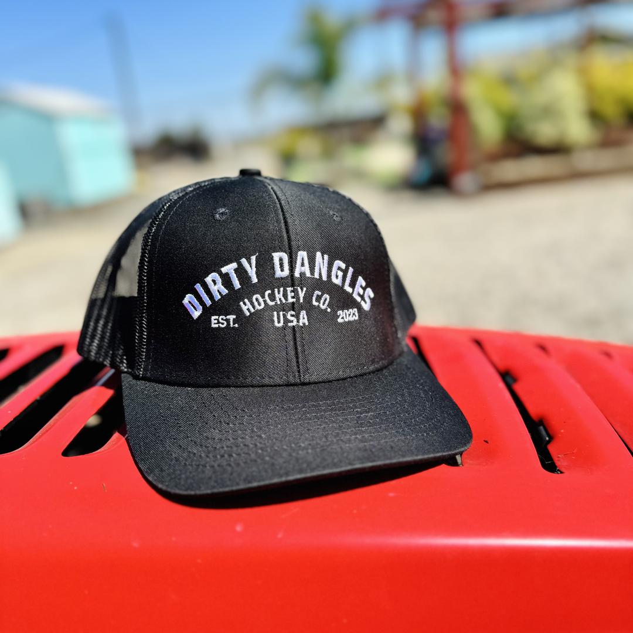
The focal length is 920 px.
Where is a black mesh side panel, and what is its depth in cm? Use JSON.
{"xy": [119, 295], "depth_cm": 54.2}
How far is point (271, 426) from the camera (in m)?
0.479
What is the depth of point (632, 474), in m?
0.458
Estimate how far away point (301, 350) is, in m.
0.519
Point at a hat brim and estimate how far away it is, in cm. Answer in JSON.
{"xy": [289, 429], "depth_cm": 47.6}
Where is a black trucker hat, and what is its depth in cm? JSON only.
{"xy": [262, 340], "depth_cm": 51.4}
